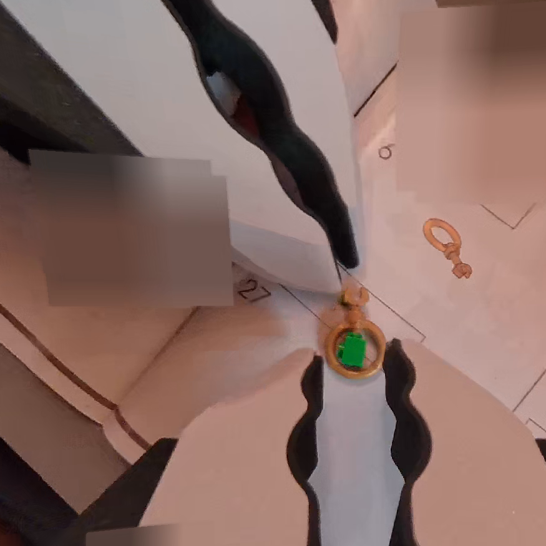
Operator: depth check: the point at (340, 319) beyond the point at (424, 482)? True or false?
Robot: true
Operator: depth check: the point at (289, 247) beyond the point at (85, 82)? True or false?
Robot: true
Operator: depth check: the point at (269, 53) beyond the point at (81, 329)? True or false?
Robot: false
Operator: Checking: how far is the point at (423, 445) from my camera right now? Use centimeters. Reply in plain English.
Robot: The depth is 9 cm.
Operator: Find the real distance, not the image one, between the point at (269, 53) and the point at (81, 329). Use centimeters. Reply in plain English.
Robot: They're about 10 cm apart.
